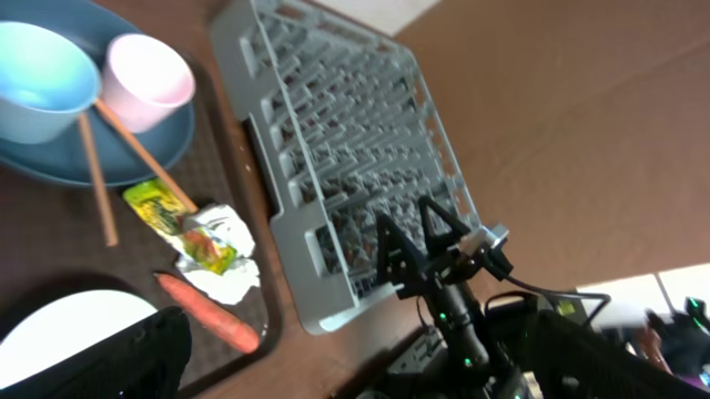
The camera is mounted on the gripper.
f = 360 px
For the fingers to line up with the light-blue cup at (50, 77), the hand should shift 26.8 cm left.
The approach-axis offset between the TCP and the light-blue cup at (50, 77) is 25.6 cm.
